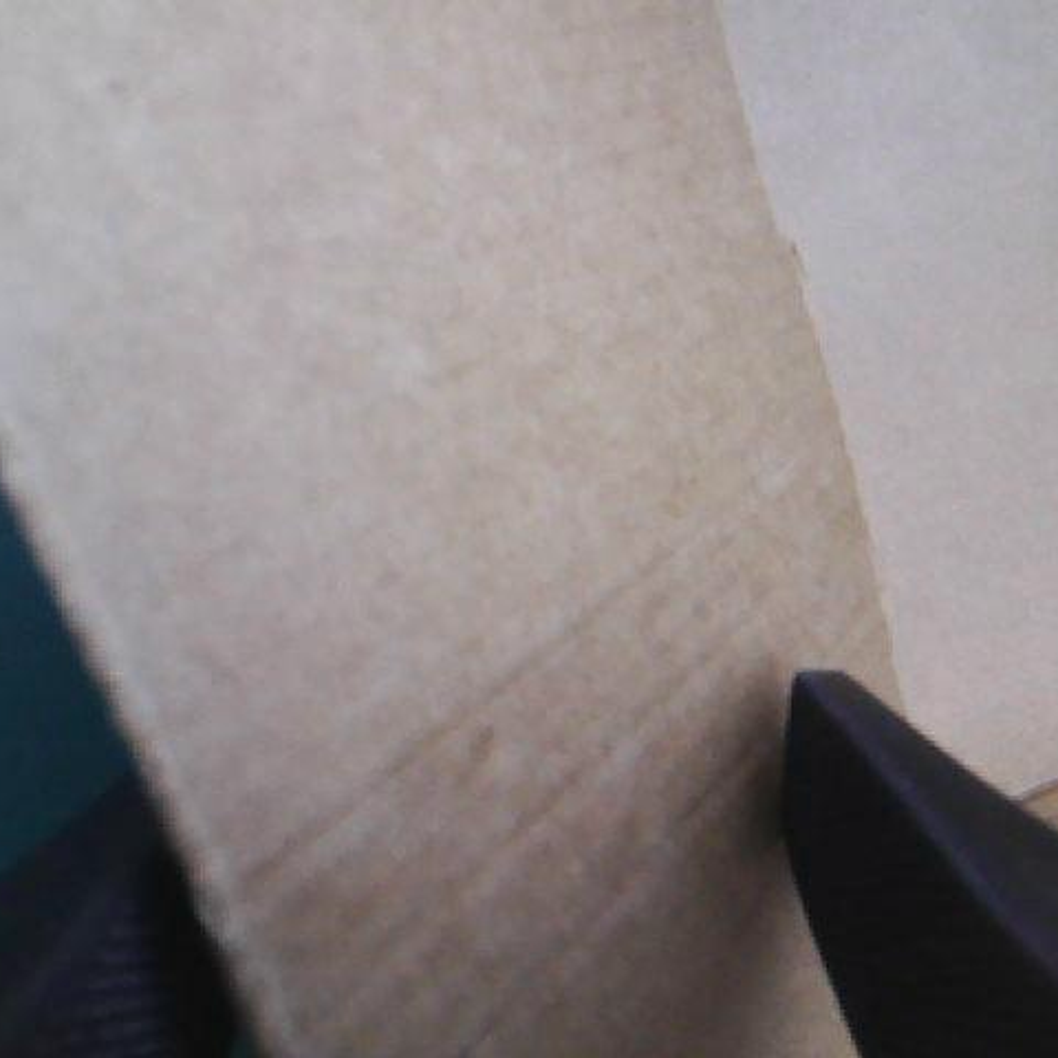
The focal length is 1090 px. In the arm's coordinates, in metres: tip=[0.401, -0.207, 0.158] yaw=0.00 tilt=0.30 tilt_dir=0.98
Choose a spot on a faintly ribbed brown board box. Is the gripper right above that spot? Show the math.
Faintly ribbed brown board box: at (444, 441)
Where the gripper would land: (534, 760)
Gap right in the image ~ -0.011 m
Gap up in the image ~ 0.038 m
Image right, in the arm's axes = (cos(yaw), sin(yaw)) = (cos(0.00), sin(0.00)) = (1.000, 0.000)
Image up, in the arm's axes = (-sin(yaw), cos(yaw)) = (0.000, 1.000)
Move = gap right * image right + gap up * image up = -0.011 * (1.000, 0.000) + 0.038 * (0.000, 1.000) = (-0.011, 0.038) m
Goal = tip + move = (0.401, -0.207) + (-0.011, 0.038) = (0.390, -0.169) m
Distance to move = sqrt((-0.011)**2 + 0.038**2) = 0.040 m
Lined up (within 0.02 m)? 0.040 >= 0.02, so no
